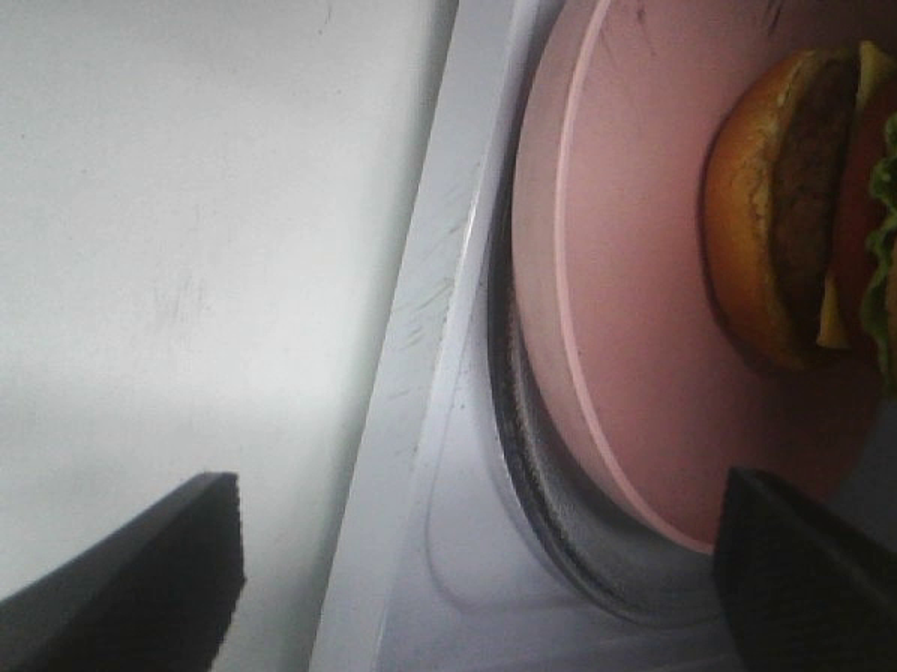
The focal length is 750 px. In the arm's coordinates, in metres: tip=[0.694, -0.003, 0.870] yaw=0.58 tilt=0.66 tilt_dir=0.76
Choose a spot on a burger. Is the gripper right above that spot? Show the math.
Burger: at (831, 186)
Going straight down, the gripper lands at: (216, 358)
Error right in the picture: about 0.149 m
Error up in the picture: about 0.048 m
Picture right, in the arm's axes = (cos(yaw), sin(yaw)) = (cos(0.58), sin(0.58)) = (0.836, 0.548)
Picture up, in the arm's axes = (-sin(yaw), cos(yaw)) = (-0.548, 0.836)
Move = error right * picture right + error up * picture up = 0.149 * (0.836, 0.548) + 0.048 * (-0.548, 0.836) = (0.098, 0.122) m
New position = tip + move = (0.694, -0.003) + (0.098, 0.122) = (0.792, 0.119) m
Distance to move = sqrt(0.098^2 + 0.122^2) = 0.156 m
Lined up (within 0.02 m)? 0.156 >= 0.02, so no
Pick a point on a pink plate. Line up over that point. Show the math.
Pink plate: at (657, 405)
Going straight down, the gripper lands at: (216, 358)
Error right in the picture: about 0.116 m
Error up in the picture: about -0.021 m
Picture right, in the arm's axes = (cos(yaw), sin(yaw)) = (cos(0.58), sin(0.58)) = (0.836, 0.548)
Picture up, in the arm's axes = (-sin(yaw), cos(yaw)) = (-0.548, 0.836)
Move = error right * picture right + error up * picture up = 0.116 * (0.836, 0.548) + (-0.021) * (-0.548, 0.836) = (0.108, 0.046) m
New position = tip + move = (0.694, -0.003) + (0.108, 0.046) = (0.802, 0.043) m
Distance to move = sqrt(0.108^2 + 0.046^2) = 0.117 m
Already lined up (within 0.02 m)? 0.117 >= 0.02, so no
